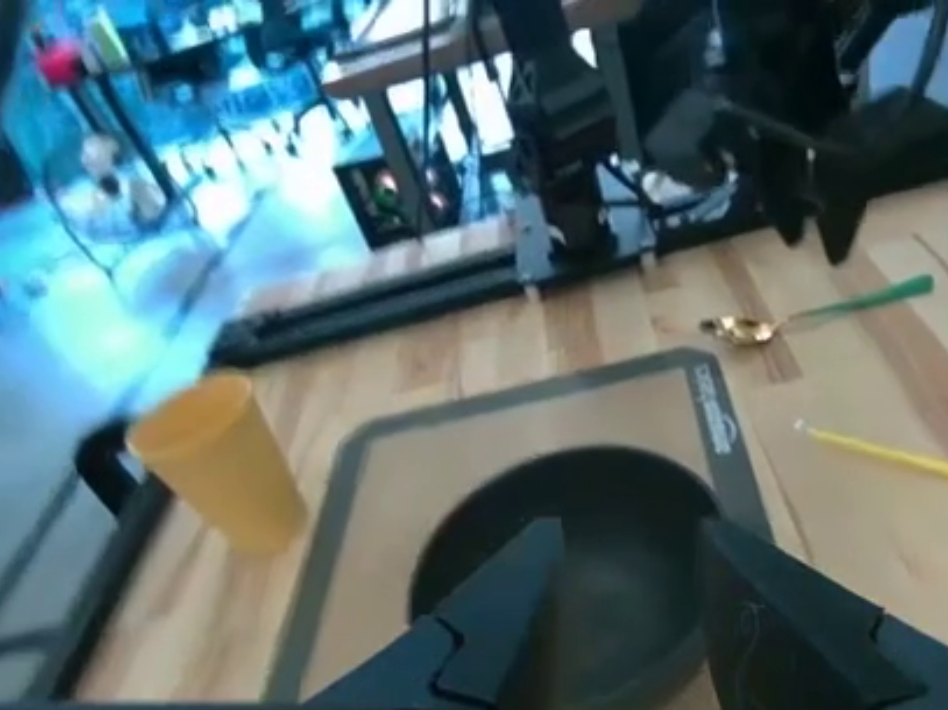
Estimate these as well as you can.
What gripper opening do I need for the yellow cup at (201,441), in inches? Probably around 2.7 inches.
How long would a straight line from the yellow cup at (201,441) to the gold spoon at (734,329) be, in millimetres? Roughly 376 millimetres.
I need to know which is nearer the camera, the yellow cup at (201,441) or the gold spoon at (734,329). Looks like the yellow cup.
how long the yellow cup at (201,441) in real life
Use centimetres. around 12.4 centimetres
